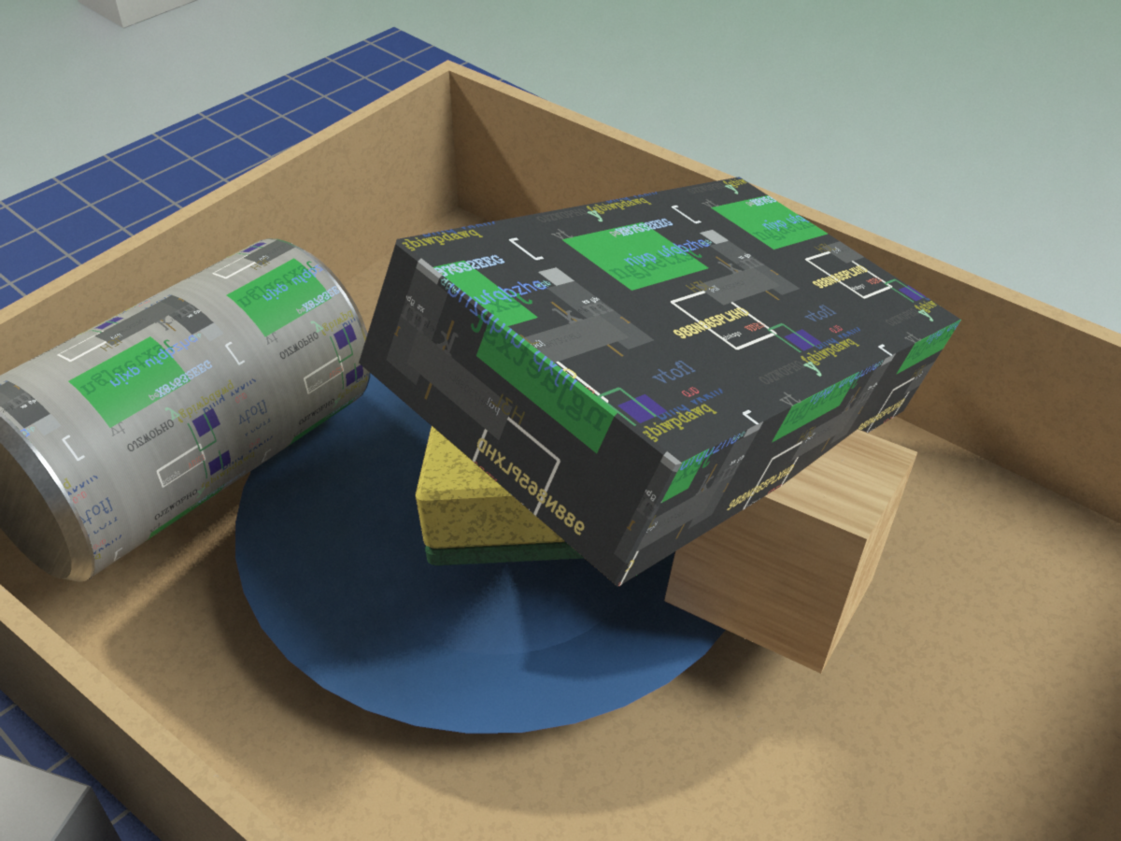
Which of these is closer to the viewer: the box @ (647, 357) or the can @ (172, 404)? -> The box.
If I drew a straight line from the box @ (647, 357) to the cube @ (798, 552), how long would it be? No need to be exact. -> About 8 centimeters.
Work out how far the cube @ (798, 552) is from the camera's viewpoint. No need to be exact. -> About 33 centimeters.
